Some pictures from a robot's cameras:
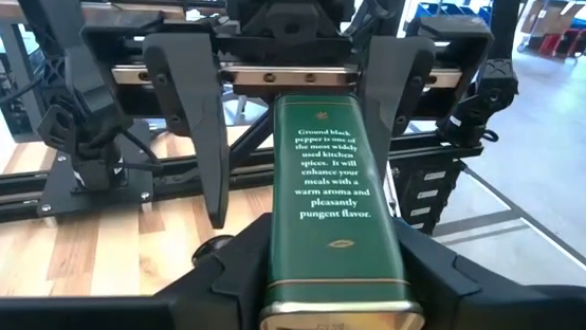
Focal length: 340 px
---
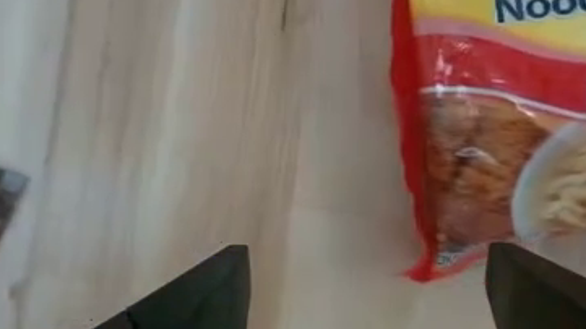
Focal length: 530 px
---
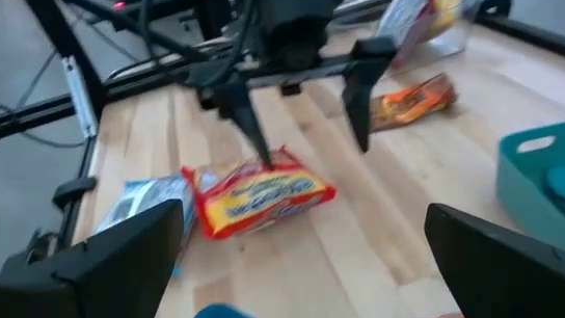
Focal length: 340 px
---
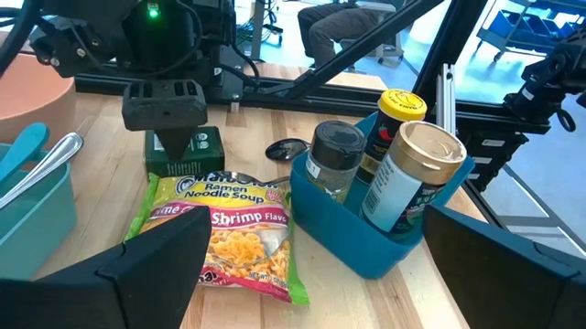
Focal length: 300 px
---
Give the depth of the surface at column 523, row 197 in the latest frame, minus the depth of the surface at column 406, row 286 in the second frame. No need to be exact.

1599 mm

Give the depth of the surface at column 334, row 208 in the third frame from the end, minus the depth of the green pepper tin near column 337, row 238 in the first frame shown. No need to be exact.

98 mm

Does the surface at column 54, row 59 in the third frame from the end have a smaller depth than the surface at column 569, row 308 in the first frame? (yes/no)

no

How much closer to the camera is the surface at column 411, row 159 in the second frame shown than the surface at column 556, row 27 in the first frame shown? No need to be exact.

4322 mm

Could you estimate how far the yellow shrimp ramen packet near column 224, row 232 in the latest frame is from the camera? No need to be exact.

about 234 mm

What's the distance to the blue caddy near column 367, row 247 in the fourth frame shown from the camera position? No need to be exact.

about 241 mm

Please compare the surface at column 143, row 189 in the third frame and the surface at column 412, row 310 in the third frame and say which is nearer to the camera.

the surface at column 412, row 310 in the third frame

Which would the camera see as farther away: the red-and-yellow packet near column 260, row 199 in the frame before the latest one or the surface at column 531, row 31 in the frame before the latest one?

the surface at column 531, row 31 in the frame before the latest one

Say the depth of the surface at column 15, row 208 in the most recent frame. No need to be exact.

about 239 mm

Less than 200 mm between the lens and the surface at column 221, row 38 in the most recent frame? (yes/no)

no

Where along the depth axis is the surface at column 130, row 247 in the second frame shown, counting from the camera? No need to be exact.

about 166 mm

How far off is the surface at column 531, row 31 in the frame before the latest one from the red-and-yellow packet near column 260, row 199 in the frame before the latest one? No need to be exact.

about 533 mm

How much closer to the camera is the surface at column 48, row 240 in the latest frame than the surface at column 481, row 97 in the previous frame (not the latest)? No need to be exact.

244 mm

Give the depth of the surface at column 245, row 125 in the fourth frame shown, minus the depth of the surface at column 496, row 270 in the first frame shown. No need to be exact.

-1051 mm

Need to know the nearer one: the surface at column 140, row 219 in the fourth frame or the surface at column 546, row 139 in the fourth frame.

the surface at column 140, row 219 in the fourth frame

